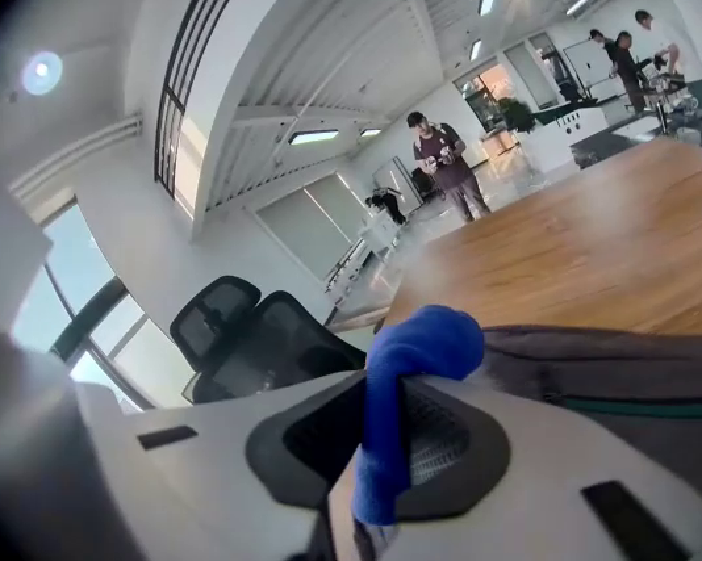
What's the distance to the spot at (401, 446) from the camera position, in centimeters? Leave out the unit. 8.5
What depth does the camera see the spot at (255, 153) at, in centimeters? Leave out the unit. 255.2
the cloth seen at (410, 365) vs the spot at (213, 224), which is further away spot at (213, 224)
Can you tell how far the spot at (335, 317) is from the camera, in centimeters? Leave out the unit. 366.5
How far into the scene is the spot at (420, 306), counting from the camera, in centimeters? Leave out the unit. 47.4
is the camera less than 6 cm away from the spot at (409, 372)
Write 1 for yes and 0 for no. 0
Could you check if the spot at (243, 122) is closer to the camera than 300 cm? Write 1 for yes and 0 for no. 1
